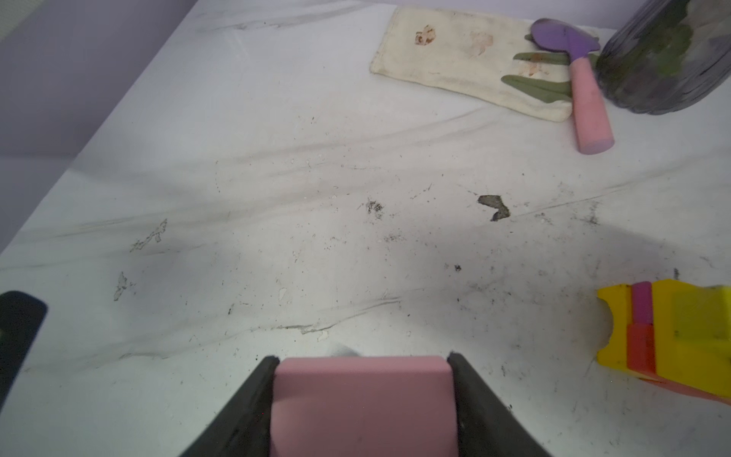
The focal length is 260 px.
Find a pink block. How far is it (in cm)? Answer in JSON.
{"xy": [354, 406], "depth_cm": 7.7}
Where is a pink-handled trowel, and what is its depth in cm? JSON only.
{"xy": [557, 35], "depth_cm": 30.3}
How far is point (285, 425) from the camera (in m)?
0.08
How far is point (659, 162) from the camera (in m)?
0.26
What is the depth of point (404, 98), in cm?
32.1
